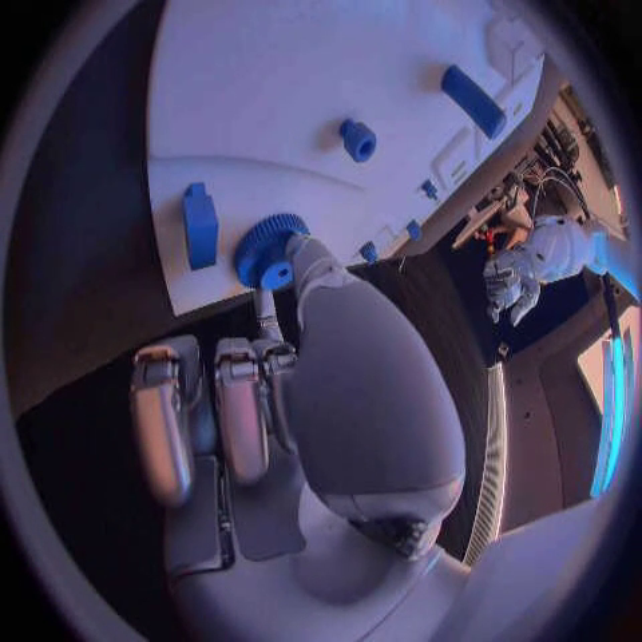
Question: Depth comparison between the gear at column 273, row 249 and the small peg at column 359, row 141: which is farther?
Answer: The gear.

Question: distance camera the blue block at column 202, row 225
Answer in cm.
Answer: 5.4 centimetres.

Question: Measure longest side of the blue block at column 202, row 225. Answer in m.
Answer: 0.031 metres.

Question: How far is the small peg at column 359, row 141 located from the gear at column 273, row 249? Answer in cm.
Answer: 7.3 centimetres.

